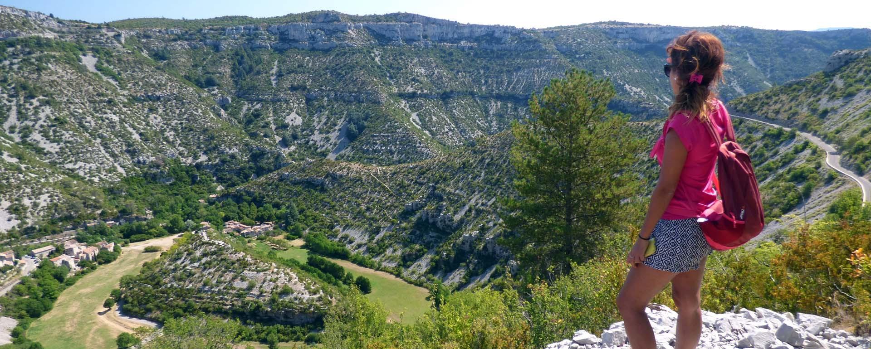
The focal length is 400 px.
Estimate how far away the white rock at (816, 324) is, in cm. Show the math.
Edges: (796, 316), (831, 324)
Actual span ≈ 37.3 cm
Span in the image = √((831 - 796)² + (324 - 316)²) = 36 px
Distance = focal length × actual span / span in the image = 400 × 37.3 / 36 = 414.4 cm
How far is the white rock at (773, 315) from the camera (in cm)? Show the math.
Edges: (754, 311), (788, 318)
Actual span ≈ 39.0 cm
Span in the image = √((788 - 754)² + (318 - 311)²) = 35 px
Distance = focal length × actual span / span in the image = 400 × 39.0 / 35 = 445.7 cm
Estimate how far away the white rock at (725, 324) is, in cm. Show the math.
Edges: (713, 325), (740, 325)
Actual span ≈ 29.2 cm
Span in the image = 740 - 713 = 27 px
Distance = focal length × actual span / span in the image = 400 × 29.2 / 27 = 432.6 cm
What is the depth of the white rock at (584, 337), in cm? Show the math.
Edges: (574, 332), (599, 342)
Actual span ≈ 31.4 cm
Span in the image = √((599 - 574)² + (342 - 332)²) = 27 px
Distance = focal length × actual span / span in the image = 400 × 31.4 / 27 = 465.2 cm
